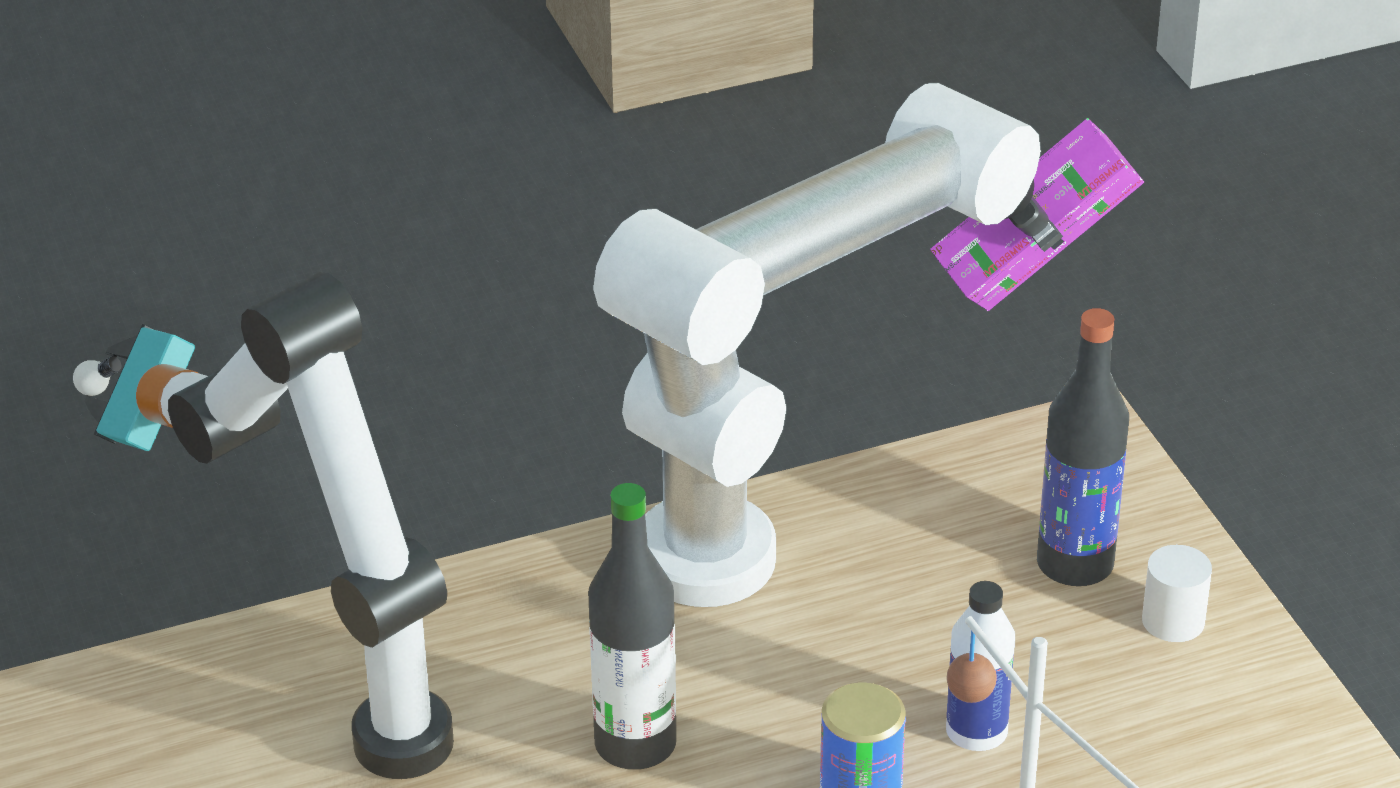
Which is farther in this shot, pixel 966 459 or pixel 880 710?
pixel 966 459

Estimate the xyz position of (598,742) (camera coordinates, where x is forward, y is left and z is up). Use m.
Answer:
(2.865, 0.093, -0.319)

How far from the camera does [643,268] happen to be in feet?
9.15

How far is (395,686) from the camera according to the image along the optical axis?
9.184 feet

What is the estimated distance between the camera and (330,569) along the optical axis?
13.596 feet

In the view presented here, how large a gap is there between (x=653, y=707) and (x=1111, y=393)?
20.50 inches

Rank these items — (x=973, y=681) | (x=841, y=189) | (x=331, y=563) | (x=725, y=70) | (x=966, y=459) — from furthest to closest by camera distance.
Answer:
(x=725, y=70), (x=331, y=563), (x=966, y=459), (x=841, y=189), (x=973, y=681)

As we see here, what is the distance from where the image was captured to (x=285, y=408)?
4.40m

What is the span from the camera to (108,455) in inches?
170.34

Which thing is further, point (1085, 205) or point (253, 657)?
point (1085, 205)

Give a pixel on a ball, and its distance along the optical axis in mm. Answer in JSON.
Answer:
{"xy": [971, 678], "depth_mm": 2671}

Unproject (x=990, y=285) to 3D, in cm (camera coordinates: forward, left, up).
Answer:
(328.5, -30.5, 11.4)

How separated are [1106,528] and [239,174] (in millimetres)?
2190

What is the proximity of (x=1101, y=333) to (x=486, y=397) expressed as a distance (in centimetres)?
168.4

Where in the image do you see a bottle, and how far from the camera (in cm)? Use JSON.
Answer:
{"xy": [632, 643], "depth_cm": 275.8}

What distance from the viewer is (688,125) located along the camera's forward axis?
16.179ft

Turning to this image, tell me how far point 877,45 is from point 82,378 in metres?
2.31

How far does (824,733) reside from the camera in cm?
276.4

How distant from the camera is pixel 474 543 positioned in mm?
4181
